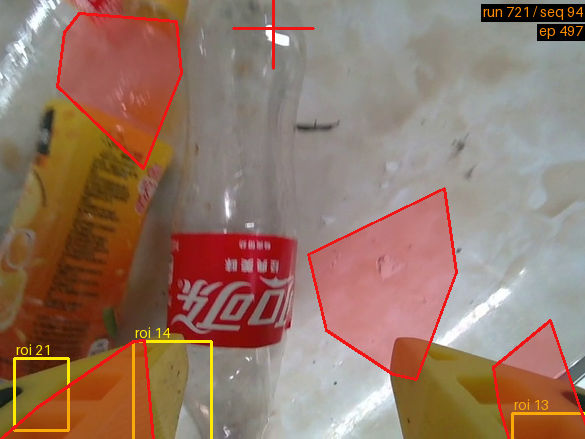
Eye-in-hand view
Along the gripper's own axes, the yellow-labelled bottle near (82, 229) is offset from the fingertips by 9.1 cm left, 0.1 cm up and 7.0 cm forward.
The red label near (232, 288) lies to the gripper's left.
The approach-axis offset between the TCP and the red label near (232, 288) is 4.7 cm.
